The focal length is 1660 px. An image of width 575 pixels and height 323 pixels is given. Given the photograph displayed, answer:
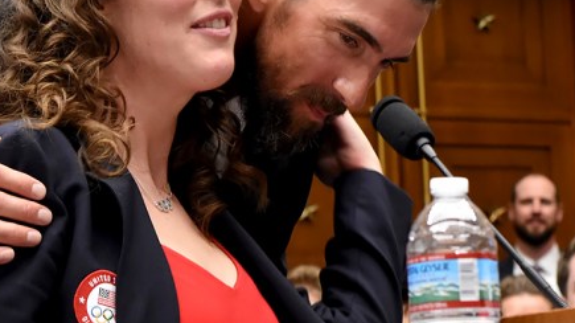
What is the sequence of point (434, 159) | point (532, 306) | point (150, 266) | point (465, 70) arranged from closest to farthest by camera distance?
1. point (150, 266)
2. point (434, 159)
3. point (532, 306)
4. point (465, 70)

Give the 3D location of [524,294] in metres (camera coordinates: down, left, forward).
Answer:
(0.37, -0.67, 4.71)

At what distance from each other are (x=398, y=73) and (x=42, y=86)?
450 cm

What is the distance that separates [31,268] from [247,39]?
880mm

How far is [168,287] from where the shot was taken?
6.18 feet

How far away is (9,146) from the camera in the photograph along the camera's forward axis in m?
1.90

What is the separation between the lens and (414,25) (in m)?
2.54

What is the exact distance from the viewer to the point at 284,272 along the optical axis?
2383mm

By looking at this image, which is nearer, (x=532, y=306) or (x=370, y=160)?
(x=370, y=160)

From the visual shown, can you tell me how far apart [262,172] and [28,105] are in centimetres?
47

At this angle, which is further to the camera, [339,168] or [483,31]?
[483,31]

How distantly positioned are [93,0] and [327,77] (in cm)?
54

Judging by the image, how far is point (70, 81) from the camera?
2047 mm

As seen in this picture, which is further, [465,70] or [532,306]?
[465,70]

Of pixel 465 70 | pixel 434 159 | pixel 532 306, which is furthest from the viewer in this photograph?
pixel 465 70

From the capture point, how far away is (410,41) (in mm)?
2556

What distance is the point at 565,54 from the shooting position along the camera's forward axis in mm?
6795

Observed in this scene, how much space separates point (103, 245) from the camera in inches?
75.5

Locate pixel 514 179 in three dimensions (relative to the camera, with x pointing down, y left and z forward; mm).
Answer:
(71, -905, 6630)

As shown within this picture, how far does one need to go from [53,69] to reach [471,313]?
639 millimetres

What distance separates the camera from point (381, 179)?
254 cm

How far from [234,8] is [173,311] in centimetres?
45

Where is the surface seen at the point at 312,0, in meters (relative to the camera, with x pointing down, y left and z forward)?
(-0.25, -0.04, 2.55)
